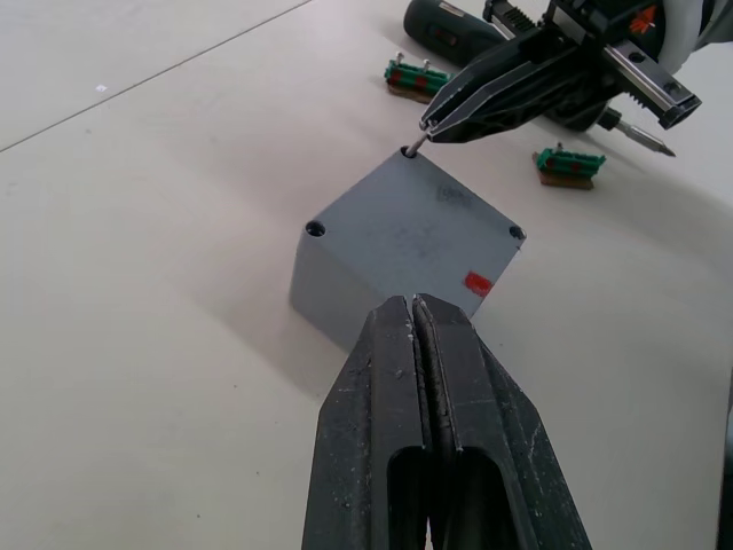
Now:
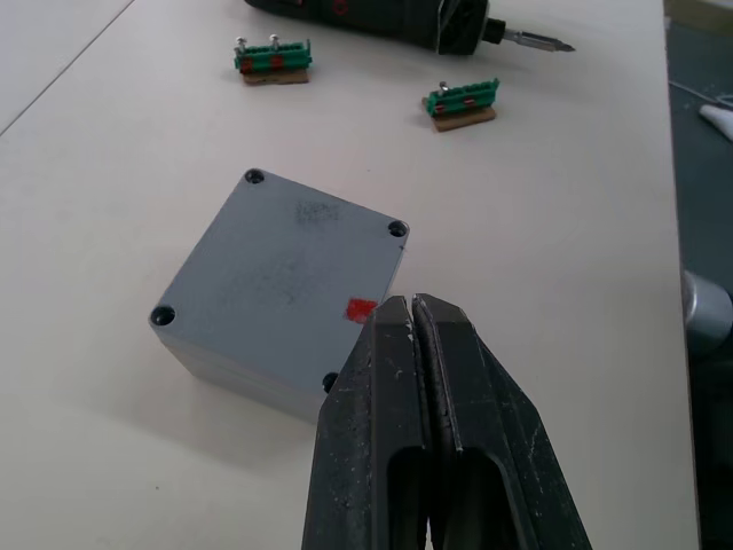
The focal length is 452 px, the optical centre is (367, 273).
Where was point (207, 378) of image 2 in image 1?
[307, 308]
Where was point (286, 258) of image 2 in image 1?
[423, 222]
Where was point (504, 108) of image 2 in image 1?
[600, 184]
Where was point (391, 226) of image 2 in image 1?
[511, 229]
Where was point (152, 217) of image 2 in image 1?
[287, 167]
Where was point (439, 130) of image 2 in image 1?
[542, 182]
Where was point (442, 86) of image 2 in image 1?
[558, 146]
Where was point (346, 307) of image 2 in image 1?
[465, 276]
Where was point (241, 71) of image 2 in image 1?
[387, 80]
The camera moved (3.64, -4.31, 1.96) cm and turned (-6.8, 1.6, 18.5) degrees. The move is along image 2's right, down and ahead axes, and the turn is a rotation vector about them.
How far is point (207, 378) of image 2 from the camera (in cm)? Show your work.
In image 1: (307, 308)
Lens distortion: small
Without the rotation = (307, 308) rotated by (6.8, -1.6, -18.5) degrees = (300, 274)
Shift in y = 274 - 378 = -104 px
Pixels from centre = 274 - 273 = 1 px
Depth = (focal length * move down - pixels from centre * move ahead) / shift = (452 * (-4.31) - 1 * 1.96) / (-104) = (-1948.12 - 1.96) / (-104) = -1950.08 / (-104) = 18.8 cm
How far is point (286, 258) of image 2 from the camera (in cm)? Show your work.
In image 1: (423, 222)
Lens distortion: small
Without the rotation = (423, 222) rotated by (6.8, -1.6, -18.5) degrees = (383, 154)
Shift in y = 154 - 258 = -104 px
Pixels from centre = 154 - 273 = -119 px
Depth = (focal length * move down - pixels from centre * move ahead) / shift = (452 * (-4.31) - (-119) * 1.96) / (-104) = (-1948.12 - (-233.24)) / (-104) = -1714.88 / (-104) = 16.5 cm
